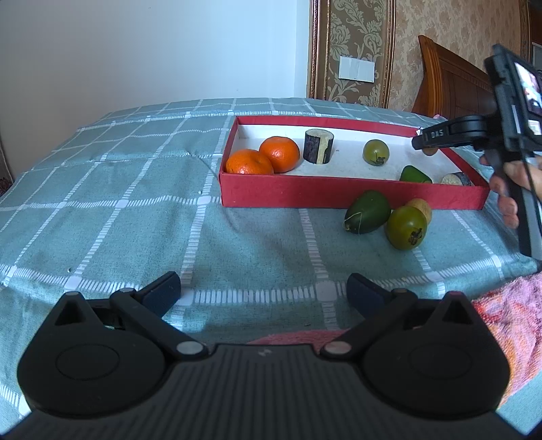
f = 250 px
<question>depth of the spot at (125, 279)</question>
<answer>About 15.0 cm.</answer>
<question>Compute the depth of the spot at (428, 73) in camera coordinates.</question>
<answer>It's 85.2 cm away.</answer>
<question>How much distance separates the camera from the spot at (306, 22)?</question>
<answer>Roughly 66.7 cm from the viewpoint.</answer>
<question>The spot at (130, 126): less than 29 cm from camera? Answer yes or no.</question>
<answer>no</answer>
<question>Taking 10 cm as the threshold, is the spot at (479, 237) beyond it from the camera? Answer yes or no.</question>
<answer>yes</answer>
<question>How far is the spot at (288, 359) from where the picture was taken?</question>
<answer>About 5.6 cm from the camera.</answer>
